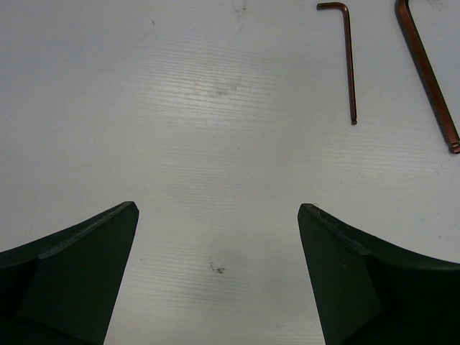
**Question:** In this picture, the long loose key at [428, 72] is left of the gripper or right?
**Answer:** right

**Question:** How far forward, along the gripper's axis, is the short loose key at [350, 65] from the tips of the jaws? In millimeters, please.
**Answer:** 188 millimeters

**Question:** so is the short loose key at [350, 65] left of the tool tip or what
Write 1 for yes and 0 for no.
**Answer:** 0

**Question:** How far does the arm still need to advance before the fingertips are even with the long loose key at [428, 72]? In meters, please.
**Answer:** 0.179 meters

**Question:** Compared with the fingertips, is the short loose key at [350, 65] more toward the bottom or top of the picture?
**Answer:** top

